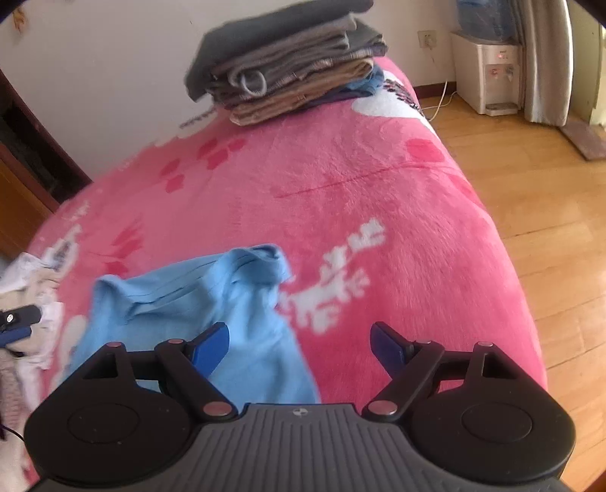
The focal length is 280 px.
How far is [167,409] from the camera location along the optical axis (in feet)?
0.174

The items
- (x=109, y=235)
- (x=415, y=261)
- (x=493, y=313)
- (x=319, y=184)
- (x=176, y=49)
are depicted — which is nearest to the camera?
(x=493, y=313)

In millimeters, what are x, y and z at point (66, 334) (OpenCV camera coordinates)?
(-386, 122, 328)

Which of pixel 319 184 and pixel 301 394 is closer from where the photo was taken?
pixel 301 394

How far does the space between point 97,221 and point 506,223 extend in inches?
41.80

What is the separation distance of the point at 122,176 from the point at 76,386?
680 mm

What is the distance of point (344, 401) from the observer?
0.162 m

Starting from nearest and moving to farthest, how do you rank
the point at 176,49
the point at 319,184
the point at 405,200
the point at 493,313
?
1. the point at 493,313
2. the point at 405,200
3. the point at 319,184
4. the point at 176,49

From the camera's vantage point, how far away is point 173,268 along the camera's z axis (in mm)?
285

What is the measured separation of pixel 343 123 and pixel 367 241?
0.189 meters

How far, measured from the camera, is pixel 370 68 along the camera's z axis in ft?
1.008

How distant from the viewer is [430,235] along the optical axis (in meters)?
0.202

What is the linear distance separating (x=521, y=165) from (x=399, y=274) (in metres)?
0.974

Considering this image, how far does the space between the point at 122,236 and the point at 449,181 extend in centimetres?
47.0

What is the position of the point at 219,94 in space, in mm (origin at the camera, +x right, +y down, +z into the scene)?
(-116, -232, 334)

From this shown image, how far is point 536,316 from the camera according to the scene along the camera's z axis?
51.1 cm

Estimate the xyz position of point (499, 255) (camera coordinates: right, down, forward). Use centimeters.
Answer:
(15.4, -0.3, 18.1)

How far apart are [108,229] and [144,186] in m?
0.108

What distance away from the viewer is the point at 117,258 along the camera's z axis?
0.371 m

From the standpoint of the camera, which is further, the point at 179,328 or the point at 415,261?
the point at 179,328

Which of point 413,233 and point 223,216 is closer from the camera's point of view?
point 413,233

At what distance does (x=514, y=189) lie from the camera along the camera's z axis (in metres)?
0.711

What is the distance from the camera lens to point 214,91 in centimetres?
33.0
